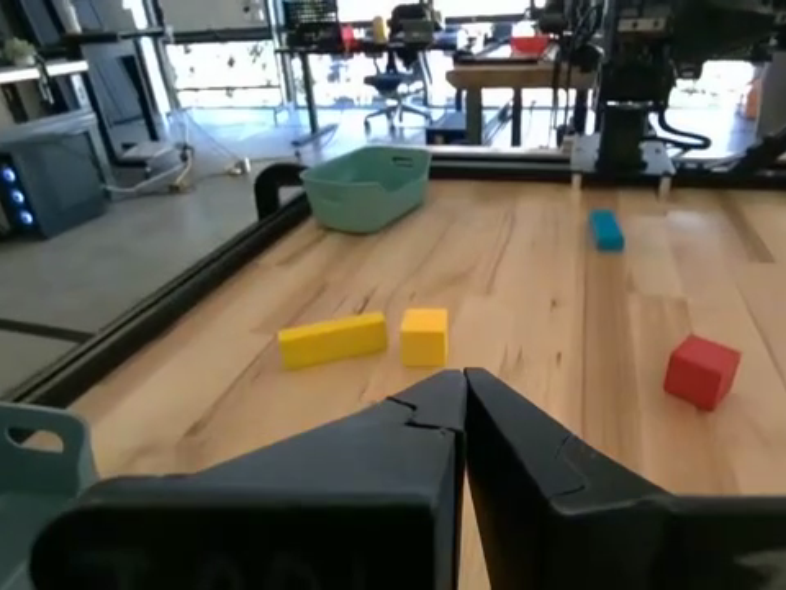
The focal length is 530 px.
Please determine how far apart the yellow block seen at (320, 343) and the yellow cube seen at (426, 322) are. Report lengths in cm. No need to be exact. approx 8cm
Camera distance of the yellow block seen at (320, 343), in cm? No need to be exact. Roughly 37cm.
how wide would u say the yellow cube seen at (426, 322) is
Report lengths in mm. I'd put it at 31mm.
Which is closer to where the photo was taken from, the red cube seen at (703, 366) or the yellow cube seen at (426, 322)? The red cube is the nearer one.
